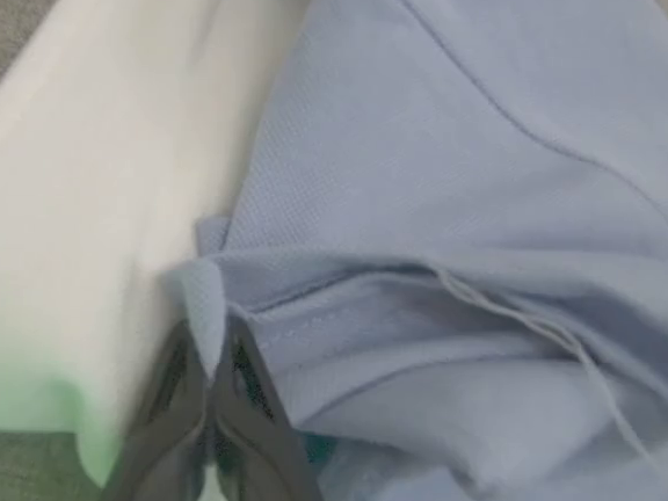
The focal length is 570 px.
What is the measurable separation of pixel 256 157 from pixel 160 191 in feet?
0.08

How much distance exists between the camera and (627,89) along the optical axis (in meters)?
0.23

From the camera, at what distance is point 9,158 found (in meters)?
0.10

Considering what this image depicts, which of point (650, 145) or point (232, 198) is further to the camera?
point (650, 145)

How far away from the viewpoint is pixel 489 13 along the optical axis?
0.20 meters

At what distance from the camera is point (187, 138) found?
0.13 m

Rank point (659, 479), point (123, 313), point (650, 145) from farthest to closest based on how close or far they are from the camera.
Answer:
point (650, 145)
point (659, 479)
point (123, 313)

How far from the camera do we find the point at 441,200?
0.546 ft

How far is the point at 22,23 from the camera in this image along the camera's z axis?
0.371ft

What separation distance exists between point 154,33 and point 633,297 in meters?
0.15

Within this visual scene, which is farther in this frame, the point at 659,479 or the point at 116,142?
the point at 659,479

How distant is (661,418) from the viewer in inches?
7.64

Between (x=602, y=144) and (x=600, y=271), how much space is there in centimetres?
5.3

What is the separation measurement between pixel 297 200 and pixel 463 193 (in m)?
0.06

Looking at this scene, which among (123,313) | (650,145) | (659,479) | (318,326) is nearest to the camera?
(123,313)

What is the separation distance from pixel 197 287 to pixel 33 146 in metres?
0.04

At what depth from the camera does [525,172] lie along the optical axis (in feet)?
0.62

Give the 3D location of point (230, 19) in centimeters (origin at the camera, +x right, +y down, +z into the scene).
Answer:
(-2.6, -5.7, 14.4)

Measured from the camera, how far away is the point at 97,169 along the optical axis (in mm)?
113

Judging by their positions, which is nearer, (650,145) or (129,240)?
(129,240)

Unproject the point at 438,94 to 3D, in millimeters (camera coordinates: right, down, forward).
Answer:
(28, -44, 177)

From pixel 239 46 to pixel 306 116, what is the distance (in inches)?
0.96

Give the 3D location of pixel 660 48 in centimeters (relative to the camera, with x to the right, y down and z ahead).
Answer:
(11.9, -7.5, 25.2)
